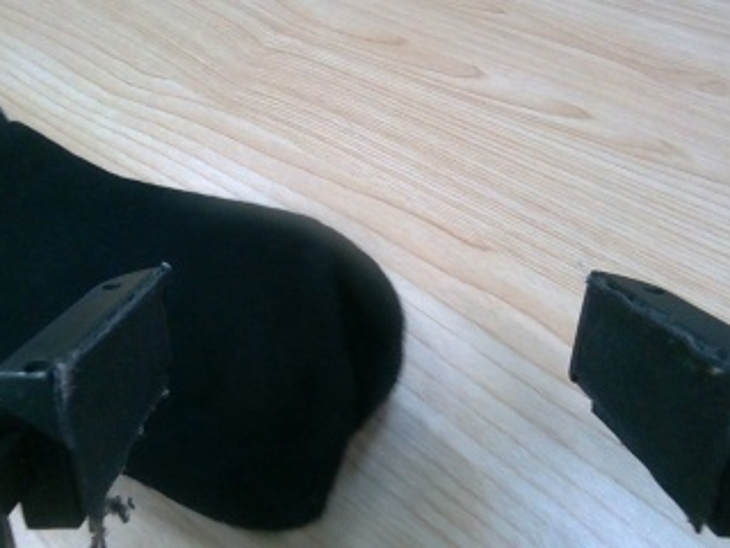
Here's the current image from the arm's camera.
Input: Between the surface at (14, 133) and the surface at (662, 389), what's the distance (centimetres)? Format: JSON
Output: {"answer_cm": 20.5}
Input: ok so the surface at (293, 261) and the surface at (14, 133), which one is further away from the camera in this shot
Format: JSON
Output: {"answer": "surface at (14, 133)"}
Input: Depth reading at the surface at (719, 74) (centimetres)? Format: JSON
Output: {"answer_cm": 24.9}
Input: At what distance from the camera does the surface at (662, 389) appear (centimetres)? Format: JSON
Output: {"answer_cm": 7.8}
